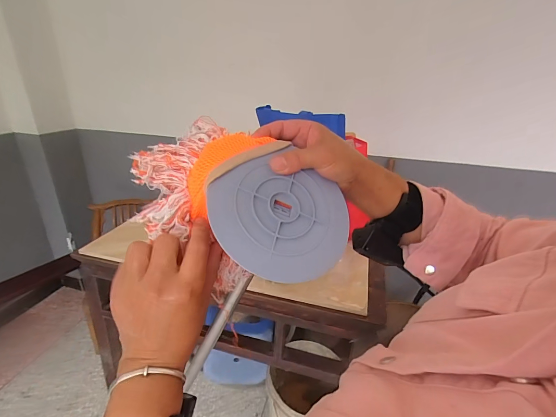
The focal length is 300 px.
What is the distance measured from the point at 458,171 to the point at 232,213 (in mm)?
1352

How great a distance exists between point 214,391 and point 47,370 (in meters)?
0.807

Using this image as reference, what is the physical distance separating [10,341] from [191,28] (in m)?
1.881

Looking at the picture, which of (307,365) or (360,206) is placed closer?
(360,206)

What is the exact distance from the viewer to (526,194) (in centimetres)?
130.5

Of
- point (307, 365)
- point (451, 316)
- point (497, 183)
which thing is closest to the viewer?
point (451, 316)

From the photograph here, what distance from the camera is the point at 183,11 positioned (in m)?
1.436

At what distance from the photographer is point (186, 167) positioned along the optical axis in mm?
297

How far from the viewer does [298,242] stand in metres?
0.285

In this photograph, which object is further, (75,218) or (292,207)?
(75,218)

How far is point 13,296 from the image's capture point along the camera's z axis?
1430 millimetres

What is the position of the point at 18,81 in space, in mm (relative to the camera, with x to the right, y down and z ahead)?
(-1594, -782, 1849)

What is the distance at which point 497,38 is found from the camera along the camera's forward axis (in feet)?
3.883

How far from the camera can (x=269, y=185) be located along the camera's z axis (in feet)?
0.987

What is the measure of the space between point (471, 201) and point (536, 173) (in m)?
0.252

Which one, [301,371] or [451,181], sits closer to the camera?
[301,371]

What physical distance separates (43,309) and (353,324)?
6.223 ft

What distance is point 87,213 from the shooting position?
6.051ft

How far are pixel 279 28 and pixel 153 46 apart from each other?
76.3 centimetres

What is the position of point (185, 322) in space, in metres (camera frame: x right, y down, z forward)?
(-0.076, 0.094, 0.246)

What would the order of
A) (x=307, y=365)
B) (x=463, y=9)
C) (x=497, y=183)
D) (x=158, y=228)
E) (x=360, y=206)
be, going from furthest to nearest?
1. (x=497, y=183)
2. (x=463, y=9)
3. (x=307, y=365)
4. (x=360, y=206)
5. (x=158, y=228)

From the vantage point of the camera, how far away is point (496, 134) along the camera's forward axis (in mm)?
1238

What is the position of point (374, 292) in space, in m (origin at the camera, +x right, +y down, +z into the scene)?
(0.239, 0.208, 0.748)
